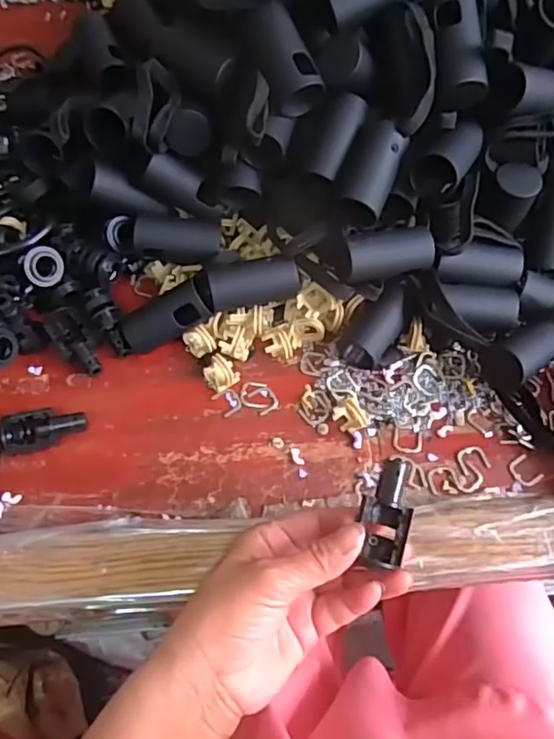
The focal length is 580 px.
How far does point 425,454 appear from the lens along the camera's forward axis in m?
0.393

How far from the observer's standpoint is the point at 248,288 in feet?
1.279

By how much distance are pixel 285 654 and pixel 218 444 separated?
0.488 feet

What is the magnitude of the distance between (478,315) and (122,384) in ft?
0.837

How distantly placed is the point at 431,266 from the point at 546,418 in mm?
133

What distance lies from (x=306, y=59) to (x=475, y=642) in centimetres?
42.5

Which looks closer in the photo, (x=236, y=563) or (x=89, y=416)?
(x=236, y=563)

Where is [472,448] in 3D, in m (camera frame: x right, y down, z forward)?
(0.132, 0.053, 0.394)

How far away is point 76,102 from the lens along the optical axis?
0.392 metres

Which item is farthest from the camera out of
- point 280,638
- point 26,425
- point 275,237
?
point 275,237

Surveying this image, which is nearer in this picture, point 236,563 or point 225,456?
point 236,563

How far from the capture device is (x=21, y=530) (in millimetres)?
363

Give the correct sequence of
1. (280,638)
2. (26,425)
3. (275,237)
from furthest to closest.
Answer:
(275,237), (26,425), (280,638)

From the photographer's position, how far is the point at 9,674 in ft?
2.440

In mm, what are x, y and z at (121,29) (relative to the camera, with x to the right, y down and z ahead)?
(-116, -253, 429)

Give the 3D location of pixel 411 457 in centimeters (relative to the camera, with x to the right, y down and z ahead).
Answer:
(9.1, 5.9, 39.1)

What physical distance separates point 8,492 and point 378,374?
0.262 m

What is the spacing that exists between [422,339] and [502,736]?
0.891 ft

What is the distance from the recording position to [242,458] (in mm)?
390

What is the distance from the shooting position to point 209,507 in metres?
0.375

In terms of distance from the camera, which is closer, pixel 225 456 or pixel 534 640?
pixel 225 456

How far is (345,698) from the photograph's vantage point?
40.4 cm

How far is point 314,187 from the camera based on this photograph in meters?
0.384
